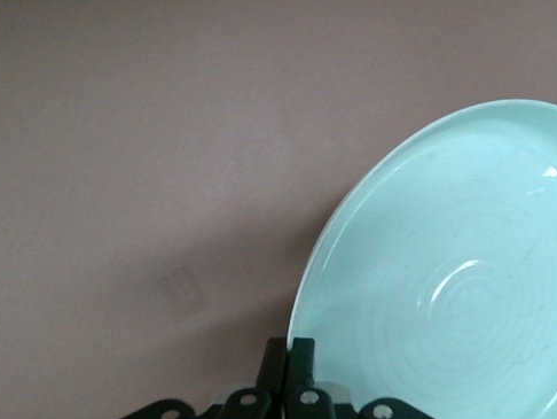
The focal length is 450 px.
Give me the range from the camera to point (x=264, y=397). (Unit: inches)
4.8 in.

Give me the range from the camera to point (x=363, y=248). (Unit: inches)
6.5 in.

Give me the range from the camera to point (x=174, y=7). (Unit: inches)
10.5 in.

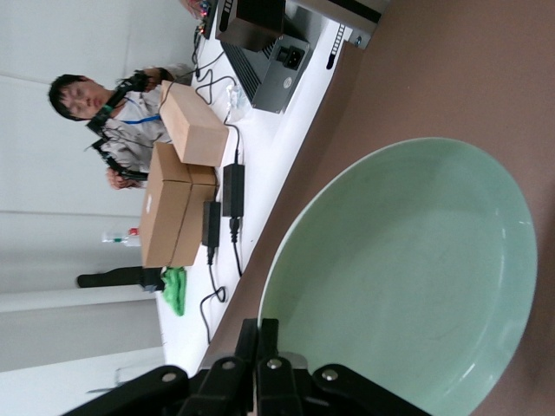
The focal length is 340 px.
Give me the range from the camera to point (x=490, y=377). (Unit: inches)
7.6 in.

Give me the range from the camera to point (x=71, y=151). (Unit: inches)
76.8 in.

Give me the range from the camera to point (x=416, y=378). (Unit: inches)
7.9 in.

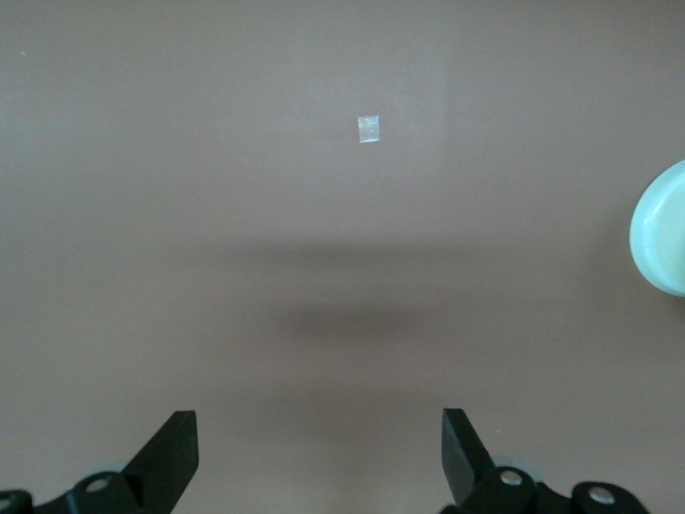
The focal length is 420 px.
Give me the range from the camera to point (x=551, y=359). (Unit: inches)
21.8 in.

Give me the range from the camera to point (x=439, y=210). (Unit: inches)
20.4 in.

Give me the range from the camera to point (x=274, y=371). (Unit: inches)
22.6 in.

